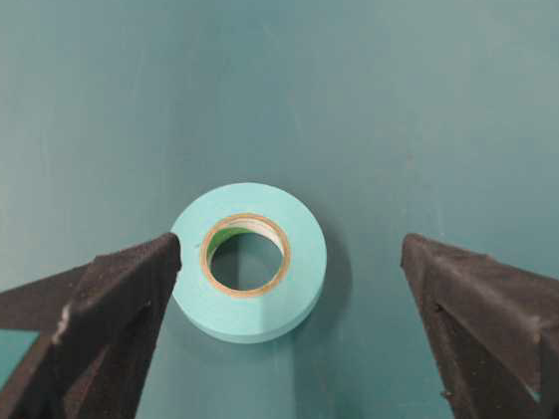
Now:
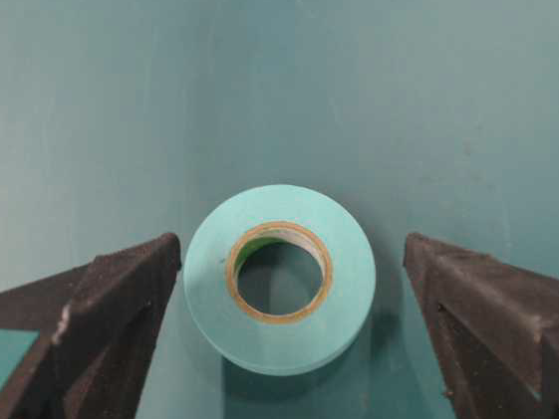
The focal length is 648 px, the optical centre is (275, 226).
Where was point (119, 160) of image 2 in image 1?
[108, 162]
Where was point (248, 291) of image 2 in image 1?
[219, 271]
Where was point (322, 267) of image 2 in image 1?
[282, 251]
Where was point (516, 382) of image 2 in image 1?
on the gripper
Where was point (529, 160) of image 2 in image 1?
[459, 164]
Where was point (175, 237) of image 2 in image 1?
on the gripper
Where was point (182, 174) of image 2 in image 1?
[163, 174]
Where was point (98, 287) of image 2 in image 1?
on the gripper
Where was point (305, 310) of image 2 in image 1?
[266, 286]
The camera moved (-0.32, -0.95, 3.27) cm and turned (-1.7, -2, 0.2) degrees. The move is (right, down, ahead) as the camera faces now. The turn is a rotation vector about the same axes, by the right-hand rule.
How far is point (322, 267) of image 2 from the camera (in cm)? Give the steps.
In image 1: (282, 251)
Lens distortion: small
Without the rotation = (282, 251) rotated by (1.7, 2, -0.2) degrees = (305, 232)
Parallax in y = 232 − 267 = -35 px
Pixels from centre = 232 − 226 = 6 px
Depth = (focal length × move down − pixels from centre × move ahead) / parallax = (648 × (-0.95) − 6 × 3.27) / (-35) = (-615.6 − 19.62) / (-35) = -635.22 / (-35) = 18.1 cm
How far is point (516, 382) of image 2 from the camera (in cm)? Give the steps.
In image 1: it moves with the camera, so can't triangulate
Depth ≈ 12.0 cm
